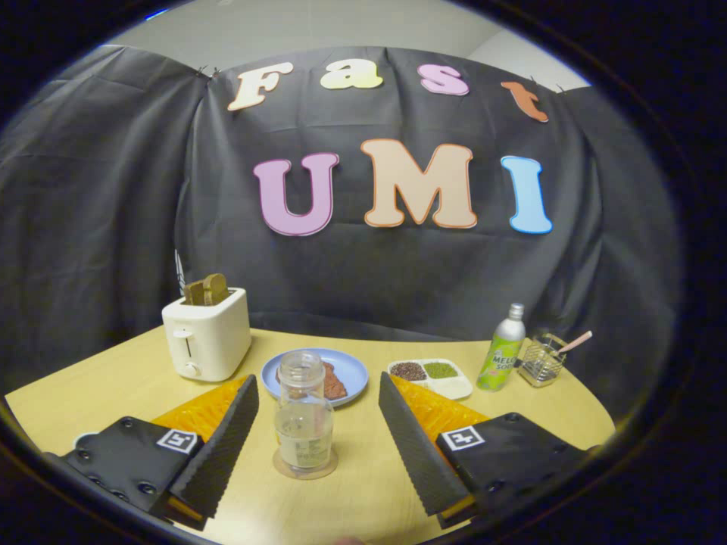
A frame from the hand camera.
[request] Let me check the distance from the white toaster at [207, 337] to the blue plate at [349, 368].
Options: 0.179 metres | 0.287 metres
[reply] 0.287 metres
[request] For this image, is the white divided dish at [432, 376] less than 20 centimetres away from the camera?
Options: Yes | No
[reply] No
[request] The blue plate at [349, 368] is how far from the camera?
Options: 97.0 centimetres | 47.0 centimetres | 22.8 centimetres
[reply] 47.0 centimetres
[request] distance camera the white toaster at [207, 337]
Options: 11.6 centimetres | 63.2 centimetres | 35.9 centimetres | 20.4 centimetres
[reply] 35.9 centimetres
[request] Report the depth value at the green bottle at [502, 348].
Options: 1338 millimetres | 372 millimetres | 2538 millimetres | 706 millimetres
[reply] 372 millimetres
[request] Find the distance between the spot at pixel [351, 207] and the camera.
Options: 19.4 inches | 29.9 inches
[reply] 29.9 inches
